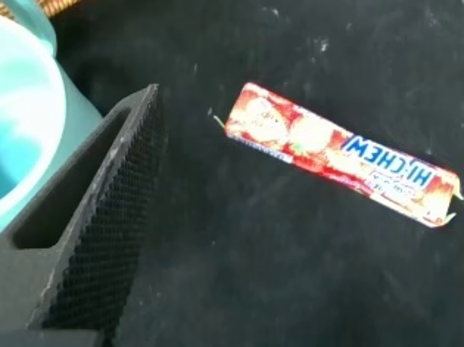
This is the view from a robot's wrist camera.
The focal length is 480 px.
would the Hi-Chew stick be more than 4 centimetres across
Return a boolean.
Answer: false
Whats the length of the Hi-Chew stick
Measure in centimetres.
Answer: Best guess, 12.5 centimetres.
